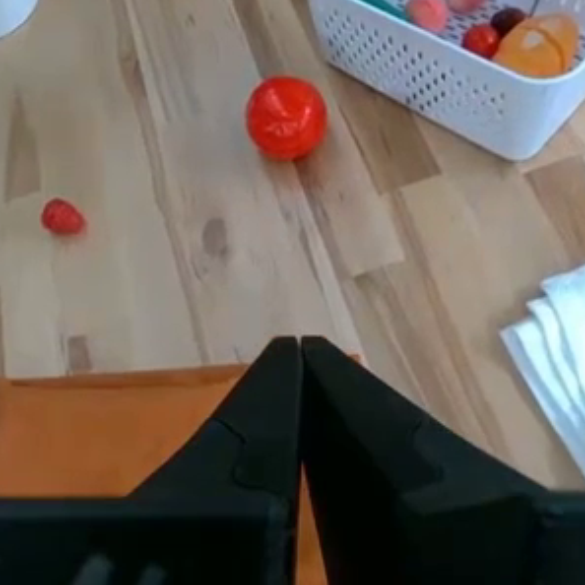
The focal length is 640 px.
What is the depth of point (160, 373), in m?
0.388
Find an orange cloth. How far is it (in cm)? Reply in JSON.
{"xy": [85, 430], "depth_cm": 37.0}
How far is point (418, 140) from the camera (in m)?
0.430
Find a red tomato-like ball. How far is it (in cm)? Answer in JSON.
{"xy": [286, 113], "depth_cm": 41.5}
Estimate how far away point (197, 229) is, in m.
0.434
